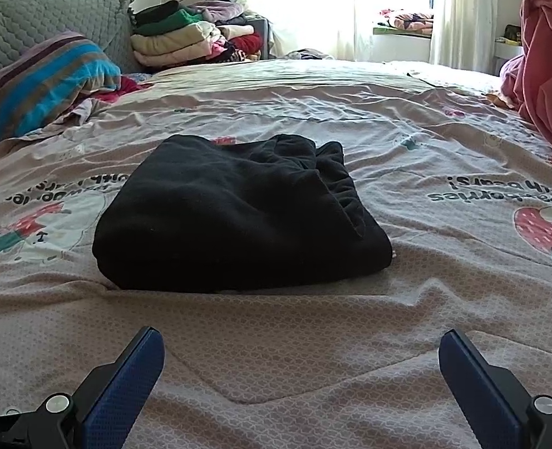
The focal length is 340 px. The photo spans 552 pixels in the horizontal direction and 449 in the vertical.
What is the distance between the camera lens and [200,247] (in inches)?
7.88

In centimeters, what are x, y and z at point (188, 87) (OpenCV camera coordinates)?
(-30.4, -46.7, 107.7)

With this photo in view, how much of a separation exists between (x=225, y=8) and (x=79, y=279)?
2.44 meters

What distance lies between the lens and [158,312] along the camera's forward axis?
0.20 meters

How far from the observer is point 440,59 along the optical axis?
7.722ft

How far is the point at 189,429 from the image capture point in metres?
0.13

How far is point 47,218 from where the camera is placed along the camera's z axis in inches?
13.50

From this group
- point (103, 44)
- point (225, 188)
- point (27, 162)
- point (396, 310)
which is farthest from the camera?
point (103, 44)

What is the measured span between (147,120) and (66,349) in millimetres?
567

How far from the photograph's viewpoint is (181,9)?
1658mm

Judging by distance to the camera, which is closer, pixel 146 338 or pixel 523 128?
pixel 146 338

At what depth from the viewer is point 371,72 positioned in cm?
121.8

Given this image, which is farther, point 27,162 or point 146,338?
point 27,162

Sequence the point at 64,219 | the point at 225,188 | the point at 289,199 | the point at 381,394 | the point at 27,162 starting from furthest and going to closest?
the point at 27,162 → the point at 64,219 → the point at 225,188 → the point at 289,199 → the point at 381,394

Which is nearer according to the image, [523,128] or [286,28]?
[523,128]

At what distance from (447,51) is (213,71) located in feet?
6.72

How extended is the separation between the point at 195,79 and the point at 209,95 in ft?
1.86

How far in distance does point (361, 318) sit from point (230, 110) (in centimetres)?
57.5

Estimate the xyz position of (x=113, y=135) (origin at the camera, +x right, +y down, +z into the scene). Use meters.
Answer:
(-0.321, -0.177, 0.605)

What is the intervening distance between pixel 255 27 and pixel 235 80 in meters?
1.60

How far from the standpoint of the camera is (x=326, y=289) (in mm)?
219

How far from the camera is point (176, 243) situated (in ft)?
0.65

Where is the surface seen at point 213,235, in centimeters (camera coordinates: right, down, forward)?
(-3.7, 0.7, 20.1)
